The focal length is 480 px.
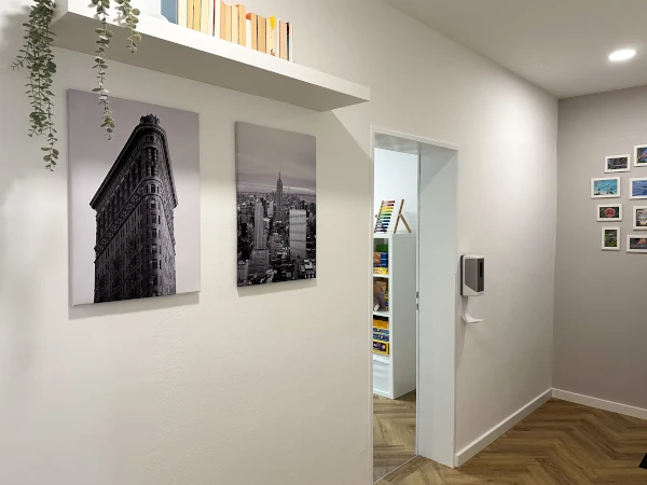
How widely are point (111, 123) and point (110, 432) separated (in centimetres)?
97

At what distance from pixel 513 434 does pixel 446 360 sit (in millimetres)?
1085

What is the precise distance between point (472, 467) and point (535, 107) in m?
2.85

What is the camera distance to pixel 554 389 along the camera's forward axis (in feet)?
14.8

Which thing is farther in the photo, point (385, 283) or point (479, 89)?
point (385, 283)

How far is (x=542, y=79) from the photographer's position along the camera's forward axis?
3830 millimetres

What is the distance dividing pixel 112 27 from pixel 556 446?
3755 mm

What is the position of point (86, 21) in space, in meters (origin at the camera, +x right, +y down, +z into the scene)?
(-0.59, -0.56, 1.21)

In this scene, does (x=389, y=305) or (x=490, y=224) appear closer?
(x=490, y=224)

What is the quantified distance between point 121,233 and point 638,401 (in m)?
4.38

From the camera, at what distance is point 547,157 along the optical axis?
4.24 meters

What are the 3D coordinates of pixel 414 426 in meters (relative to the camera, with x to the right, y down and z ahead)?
(0.71, 1.43, 3.76)

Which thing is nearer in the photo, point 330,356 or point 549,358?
point 330,356

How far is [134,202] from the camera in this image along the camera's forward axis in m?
1.56

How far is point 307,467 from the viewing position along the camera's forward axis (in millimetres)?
2189

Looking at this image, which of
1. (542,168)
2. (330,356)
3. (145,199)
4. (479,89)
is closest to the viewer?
(145,199)

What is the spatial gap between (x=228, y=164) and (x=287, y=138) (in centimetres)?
32

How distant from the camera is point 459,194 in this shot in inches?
122

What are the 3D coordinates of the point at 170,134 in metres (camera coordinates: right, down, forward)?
(-0.52, -0.37, 1.65)

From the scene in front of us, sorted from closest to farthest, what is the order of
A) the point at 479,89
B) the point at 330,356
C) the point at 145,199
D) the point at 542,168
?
the point at 145,199 < the point at 330,356 < the point at 479,89 < the point at 542,168

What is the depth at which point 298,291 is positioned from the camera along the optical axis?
213cm

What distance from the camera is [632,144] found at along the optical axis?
4.05m

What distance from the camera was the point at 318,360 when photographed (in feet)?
7.32
